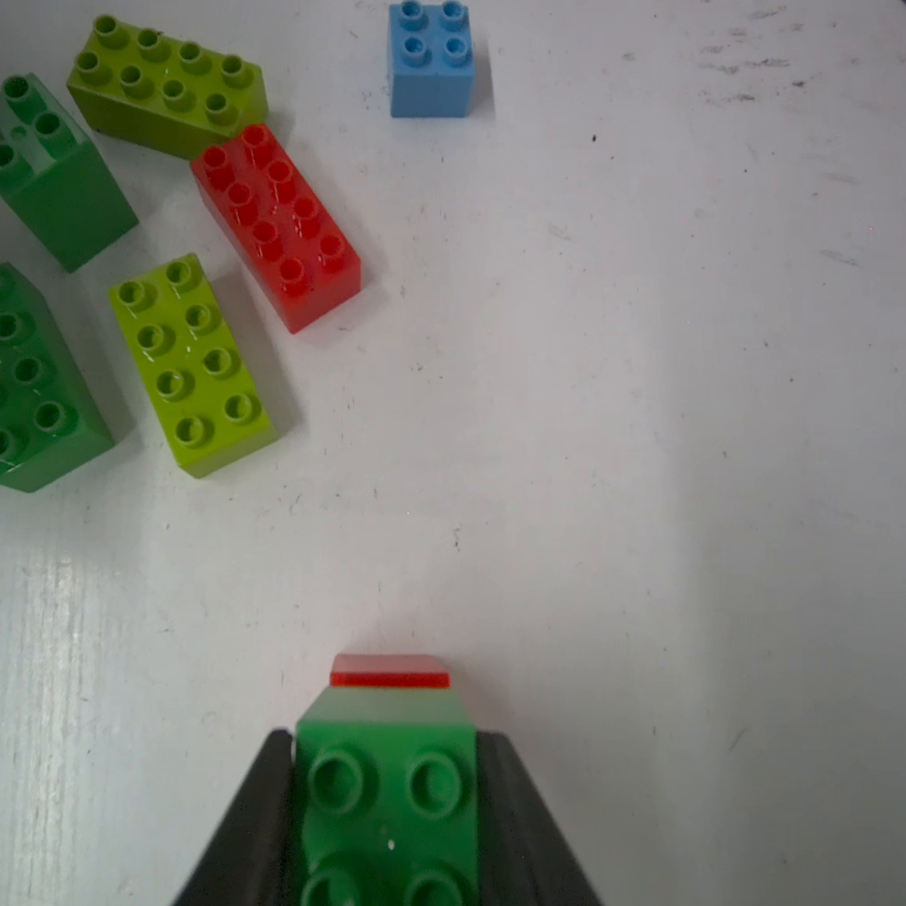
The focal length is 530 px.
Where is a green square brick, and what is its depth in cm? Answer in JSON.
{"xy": [53, 168], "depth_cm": 16.3}
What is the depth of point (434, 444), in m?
0.19
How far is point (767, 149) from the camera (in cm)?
22.9
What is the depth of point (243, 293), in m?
0.20
